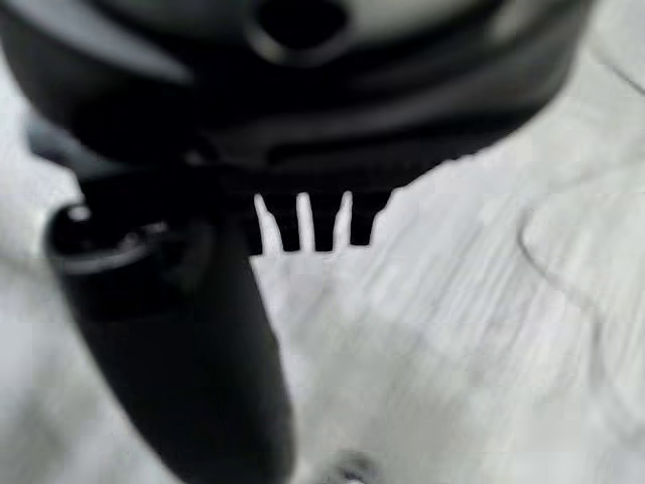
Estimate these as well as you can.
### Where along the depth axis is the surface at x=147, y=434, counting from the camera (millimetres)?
89 mm

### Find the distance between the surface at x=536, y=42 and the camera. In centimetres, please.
8.1 cm

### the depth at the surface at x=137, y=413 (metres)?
0.082 m

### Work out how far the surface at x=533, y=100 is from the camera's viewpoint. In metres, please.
0.085 m

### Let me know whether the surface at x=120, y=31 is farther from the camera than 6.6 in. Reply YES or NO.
NO

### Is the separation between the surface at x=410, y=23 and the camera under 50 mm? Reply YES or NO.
NO

